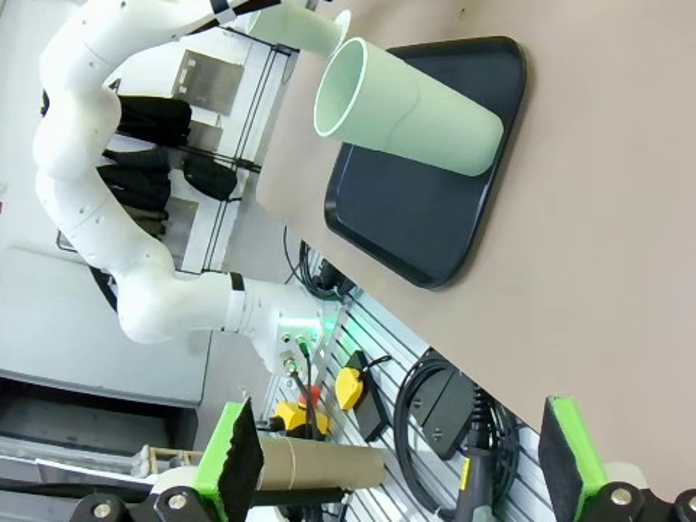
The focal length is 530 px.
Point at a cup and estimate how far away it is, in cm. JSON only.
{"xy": [378, 104], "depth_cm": 39.1}
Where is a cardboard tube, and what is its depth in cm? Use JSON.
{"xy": [298, 463], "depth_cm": 69.0}
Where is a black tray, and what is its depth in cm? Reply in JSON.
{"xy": [410, 213], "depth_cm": 57.9}
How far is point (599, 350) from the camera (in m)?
0.343
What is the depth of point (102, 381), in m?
4.188
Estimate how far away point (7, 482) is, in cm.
45.8
